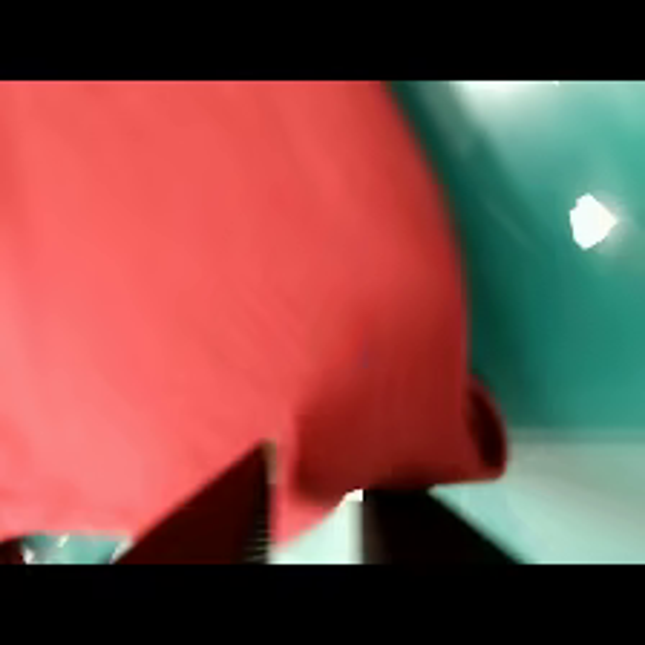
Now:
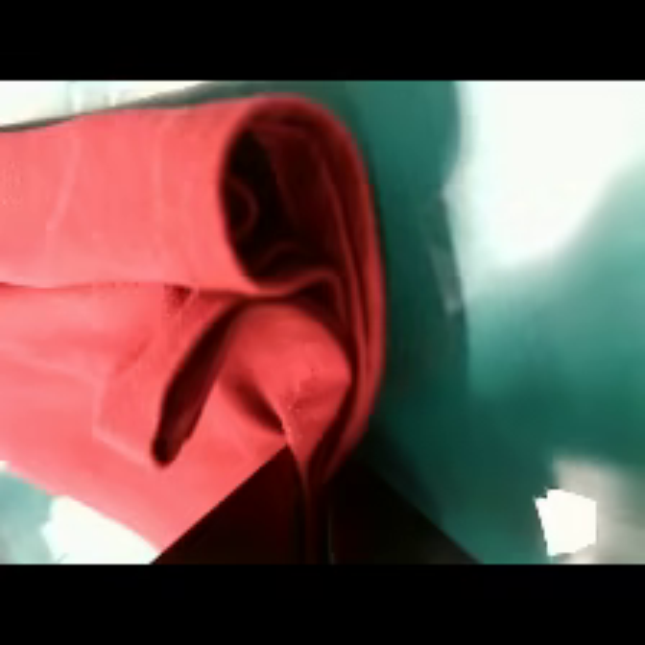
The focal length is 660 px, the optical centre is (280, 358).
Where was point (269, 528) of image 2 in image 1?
on the gripper
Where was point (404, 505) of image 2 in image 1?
on the gripper
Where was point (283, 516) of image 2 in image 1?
on the gripper
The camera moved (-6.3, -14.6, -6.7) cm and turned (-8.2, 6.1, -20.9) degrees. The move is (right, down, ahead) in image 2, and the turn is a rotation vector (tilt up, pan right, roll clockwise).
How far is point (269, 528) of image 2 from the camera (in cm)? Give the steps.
Same point in image 1: it moves with the camera, so can't triangulate
Estimated depth ≈ 11.7 cm
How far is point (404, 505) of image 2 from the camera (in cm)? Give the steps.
Same point in image 1: it moves with the camera, so can't triangulate
Estimated depth ≈ 12.9 cm
